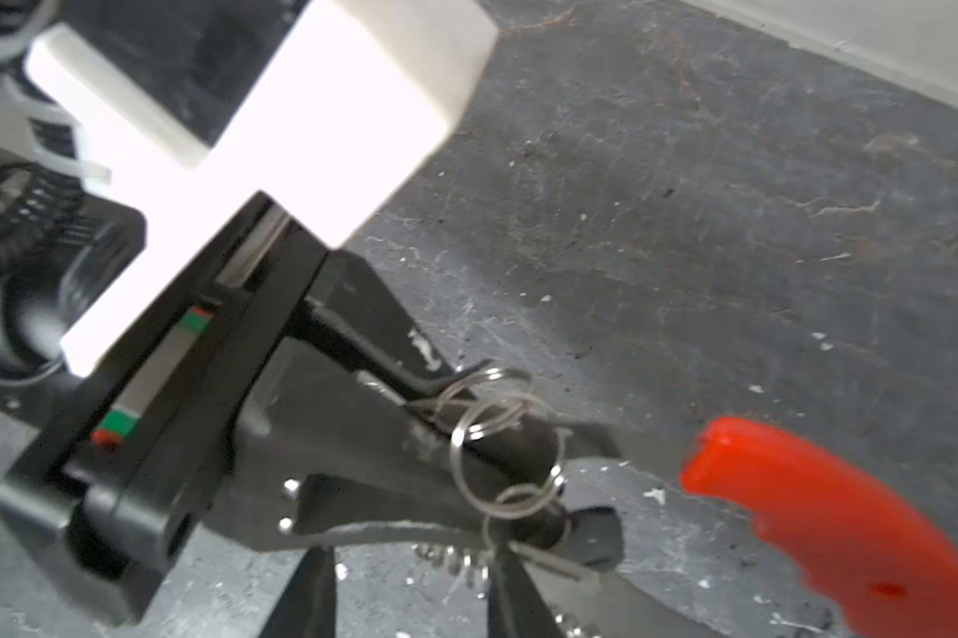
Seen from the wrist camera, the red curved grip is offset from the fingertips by 3.6 in to the right.
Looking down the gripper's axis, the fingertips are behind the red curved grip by 0.5 in.
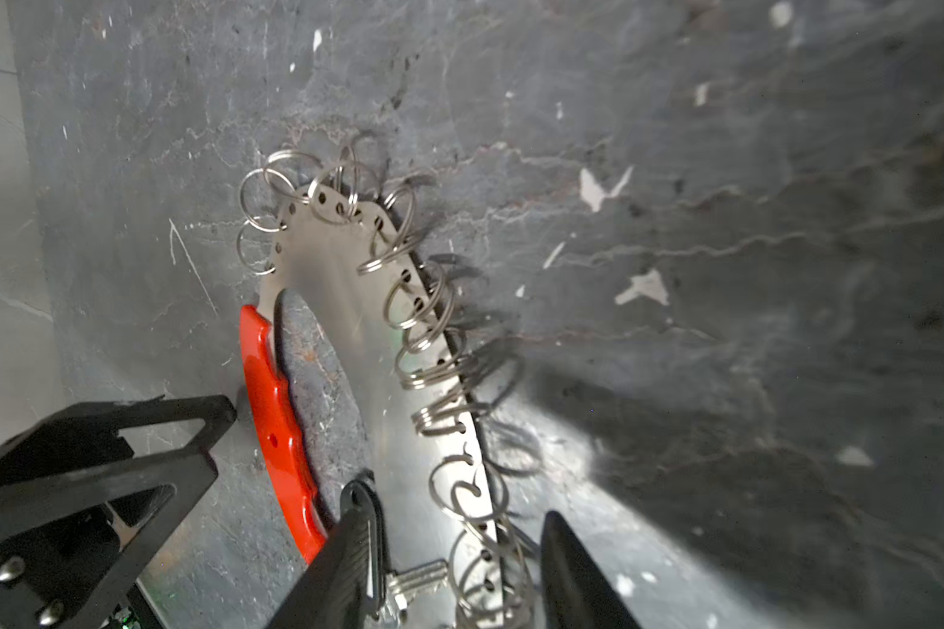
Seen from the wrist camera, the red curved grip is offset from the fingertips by 3.2 in to the left.
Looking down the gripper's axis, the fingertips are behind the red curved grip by 3.0 in.
